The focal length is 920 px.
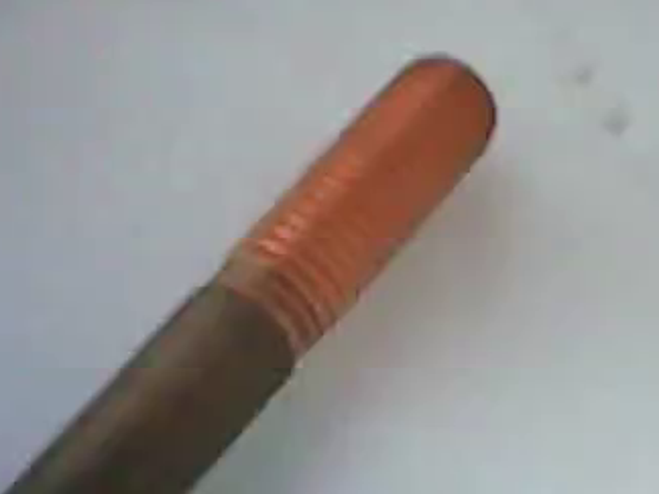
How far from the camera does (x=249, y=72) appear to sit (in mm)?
169

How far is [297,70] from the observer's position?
168 millimetres

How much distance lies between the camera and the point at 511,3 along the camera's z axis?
0.164 meters

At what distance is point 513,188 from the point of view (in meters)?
0.169

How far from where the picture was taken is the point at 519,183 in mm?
169

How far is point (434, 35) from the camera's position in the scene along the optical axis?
16.6 cm

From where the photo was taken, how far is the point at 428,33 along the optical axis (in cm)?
16.6

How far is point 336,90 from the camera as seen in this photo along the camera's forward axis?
0.168 metres

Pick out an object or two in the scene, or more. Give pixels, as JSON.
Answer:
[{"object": "bolt", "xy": [145, 417]}]
